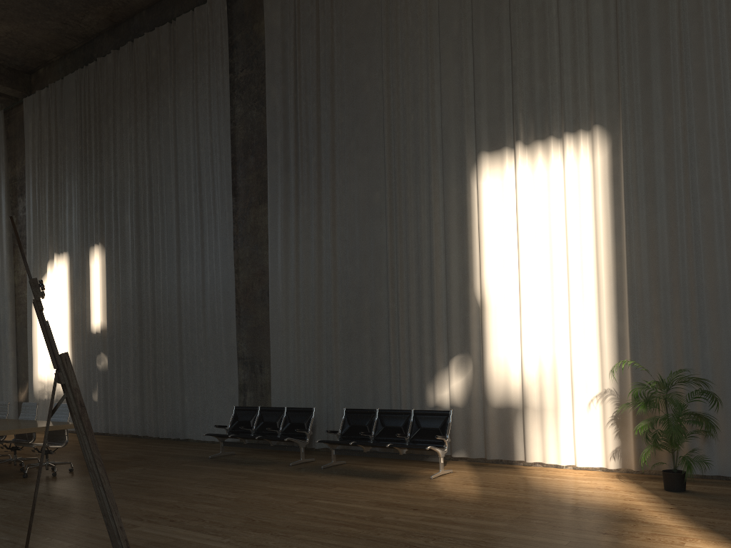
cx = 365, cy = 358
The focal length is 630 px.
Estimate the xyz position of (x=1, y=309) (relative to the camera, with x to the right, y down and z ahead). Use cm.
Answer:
(-989, -135, 1706)

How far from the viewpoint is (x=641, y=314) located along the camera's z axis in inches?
304

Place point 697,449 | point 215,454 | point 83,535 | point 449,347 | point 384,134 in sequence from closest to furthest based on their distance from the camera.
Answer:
1. point 83,535
2. point 697,449
3. point 449,347
4. point 384,134
5. point 215,454

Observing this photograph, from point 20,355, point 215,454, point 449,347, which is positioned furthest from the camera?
point 20,355

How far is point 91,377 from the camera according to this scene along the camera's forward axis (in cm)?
1470

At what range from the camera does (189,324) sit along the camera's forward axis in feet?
41.2

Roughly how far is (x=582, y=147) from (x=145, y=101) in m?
9.54

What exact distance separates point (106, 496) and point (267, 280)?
9346 millimetres

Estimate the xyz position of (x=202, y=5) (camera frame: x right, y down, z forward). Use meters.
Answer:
(-3.21, -6.96, 12.35)

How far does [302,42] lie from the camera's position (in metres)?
10.8

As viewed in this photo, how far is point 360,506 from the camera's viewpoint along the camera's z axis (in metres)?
6.48

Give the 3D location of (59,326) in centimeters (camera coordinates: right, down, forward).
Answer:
(-753, -80, 1545)

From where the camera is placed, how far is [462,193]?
29.9 ft

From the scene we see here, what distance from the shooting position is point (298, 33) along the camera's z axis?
35.6ft

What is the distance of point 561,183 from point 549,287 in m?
1.39

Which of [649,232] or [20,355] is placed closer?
[649,232]

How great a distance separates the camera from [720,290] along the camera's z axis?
23.6ft

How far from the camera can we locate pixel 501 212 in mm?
8771

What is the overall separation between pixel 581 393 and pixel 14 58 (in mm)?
15895

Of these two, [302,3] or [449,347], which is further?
[302,3]

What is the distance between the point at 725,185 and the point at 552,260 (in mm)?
2121

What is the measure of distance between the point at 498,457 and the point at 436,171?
4304mm

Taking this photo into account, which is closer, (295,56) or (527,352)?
(527,352)
